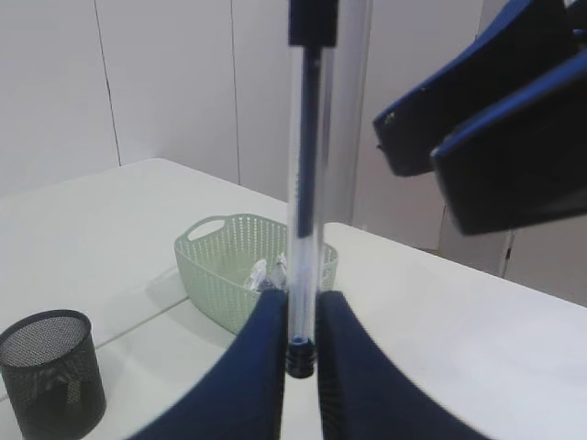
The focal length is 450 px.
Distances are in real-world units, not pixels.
As the crow flies, pixel (x=378, y=221) to pixel (x=166, y=48) is 129.2 centimeters.
The distance between the lens and pixel (x=104, y=49) is 108.8 centimeters.
From the camera's viewpoint, the closer of pixel (x=378, y=221) and pixel (x=166, y=48) is pixel (x=166, y=48).
The depth of pixel (x=273, y=29) is 148.3 centimeters.
The distance from the camera to pixel (x=94, y=100) exceeds that to pixel (x=530, y=398) by 61.0 centimeters.
The camera sees pixel (x=151, y=358) at a depth of 54.7 centimeters.
